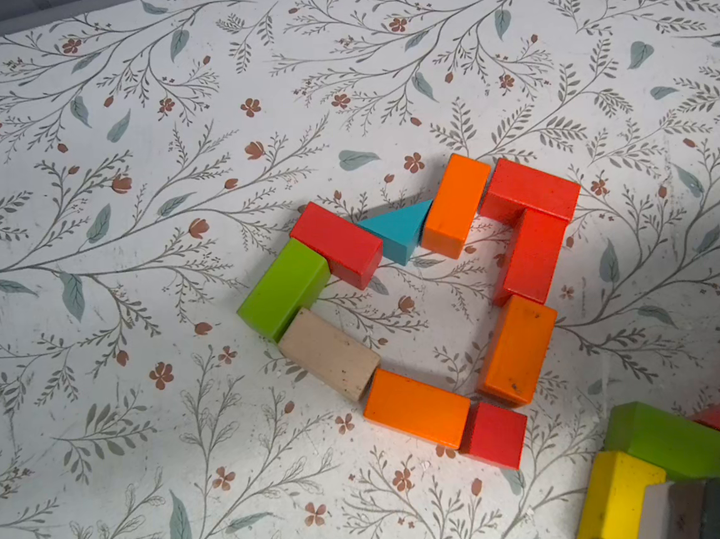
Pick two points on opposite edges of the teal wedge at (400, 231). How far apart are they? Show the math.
Real size ≈ 3.2 cm
Opposite edges: (394, 211), (409, 258)
Apparent size = √((409 - 394)² + (258 - 211)²) = 49 px
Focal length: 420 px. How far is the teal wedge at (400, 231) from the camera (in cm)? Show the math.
Distance from the camera = focal length · real size / apparent size = 420 · 3.2 / 49 = 27.4 cm
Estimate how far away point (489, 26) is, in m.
0.367
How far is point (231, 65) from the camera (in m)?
0.359
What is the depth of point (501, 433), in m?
0.245
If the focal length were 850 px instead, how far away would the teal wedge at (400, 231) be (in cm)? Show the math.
Distance from the camera = focal length · real size / apparent size = 850 · 3.2 / 49 = 55.5 cm
